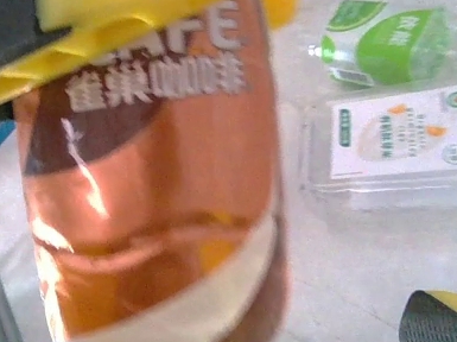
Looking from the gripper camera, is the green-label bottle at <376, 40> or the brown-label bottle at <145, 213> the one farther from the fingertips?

green-label bottle

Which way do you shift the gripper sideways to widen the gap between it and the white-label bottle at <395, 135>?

left

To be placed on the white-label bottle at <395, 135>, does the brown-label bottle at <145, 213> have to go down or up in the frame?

up

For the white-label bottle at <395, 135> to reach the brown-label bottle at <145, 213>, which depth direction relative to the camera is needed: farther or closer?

closer

